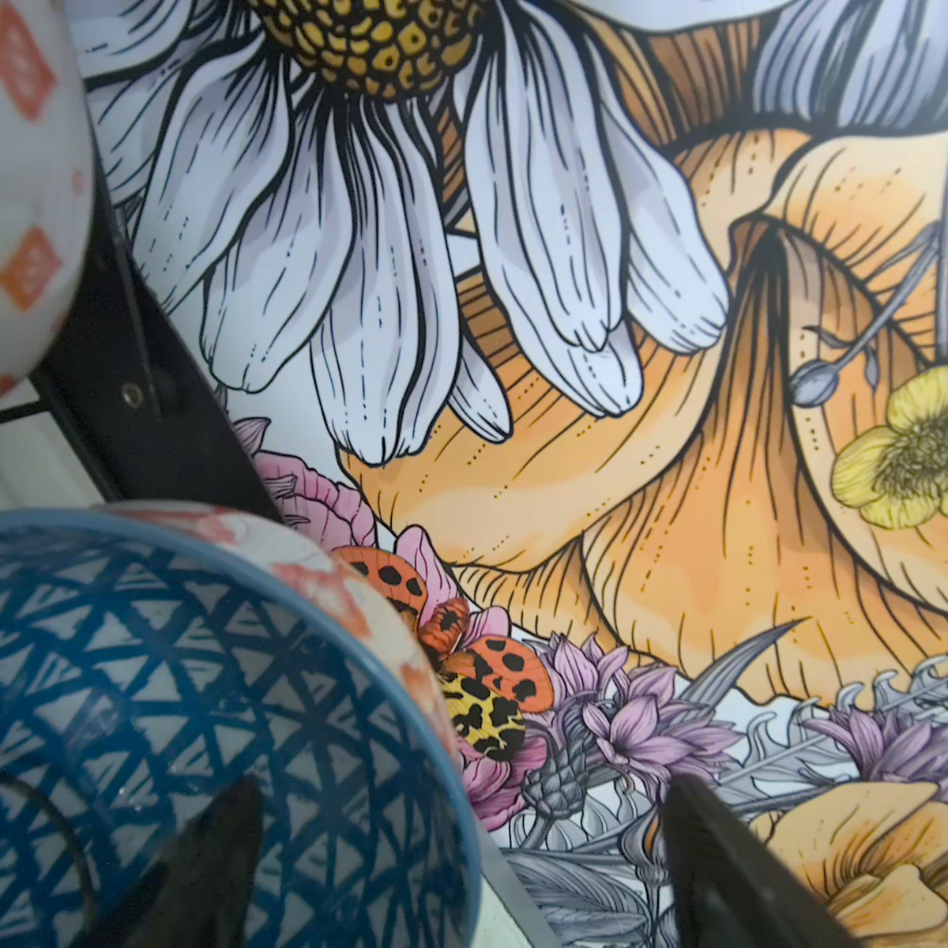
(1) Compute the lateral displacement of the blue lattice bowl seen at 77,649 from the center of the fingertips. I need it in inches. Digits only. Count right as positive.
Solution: -3.5
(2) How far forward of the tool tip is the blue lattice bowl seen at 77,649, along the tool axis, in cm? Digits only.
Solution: 3.5
